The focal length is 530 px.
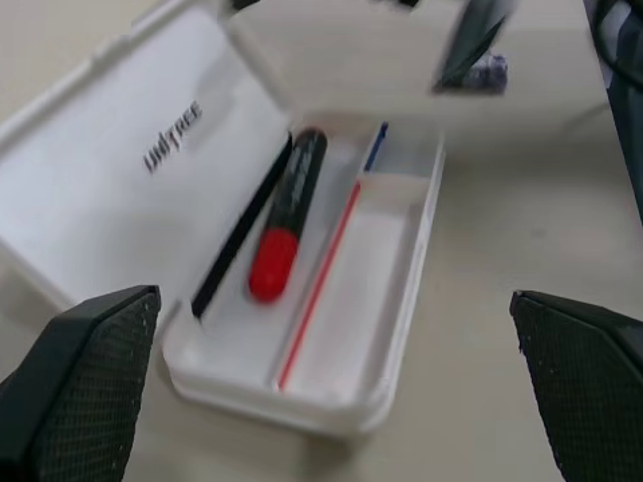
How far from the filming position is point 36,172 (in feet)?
0.603

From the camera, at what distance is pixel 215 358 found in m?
0.200

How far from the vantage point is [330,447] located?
177mm

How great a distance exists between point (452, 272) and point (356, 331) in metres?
0.058

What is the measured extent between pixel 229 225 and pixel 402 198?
0.286 ft

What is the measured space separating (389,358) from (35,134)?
0.149 meters

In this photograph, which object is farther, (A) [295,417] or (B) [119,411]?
(A) [295,417]

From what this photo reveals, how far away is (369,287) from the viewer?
0.225 m

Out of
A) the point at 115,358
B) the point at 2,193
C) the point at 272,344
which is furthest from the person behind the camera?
the point at 272,344

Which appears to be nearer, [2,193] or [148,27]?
[2,193]

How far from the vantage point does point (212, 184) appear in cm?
25.1

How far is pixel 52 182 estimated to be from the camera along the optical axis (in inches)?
7.39

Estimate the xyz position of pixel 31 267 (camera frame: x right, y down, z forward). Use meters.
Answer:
(-0.094, 0.008, 0.168)

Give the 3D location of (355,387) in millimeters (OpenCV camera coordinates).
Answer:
(12, 52, 186)

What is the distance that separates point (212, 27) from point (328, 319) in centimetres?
17.5

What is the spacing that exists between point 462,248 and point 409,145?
0.085m

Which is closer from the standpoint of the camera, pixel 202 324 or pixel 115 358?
pixel 115 358

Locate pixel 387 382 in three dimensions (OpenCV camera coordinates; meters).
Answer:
(0.023, 0.049, 0.180)

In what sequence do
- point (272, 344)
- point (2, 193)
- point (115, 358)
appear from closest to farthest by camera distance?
1. point (115, 358)
2. point (2, 193)
3. point (272, 344)

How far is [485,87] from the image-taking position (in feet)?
1.174

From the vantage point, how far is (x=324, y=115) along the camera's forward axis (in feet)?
1.117

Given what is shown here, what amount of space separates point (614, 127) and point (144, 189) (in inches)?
10.56

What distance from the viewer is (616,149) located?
0.991 ft
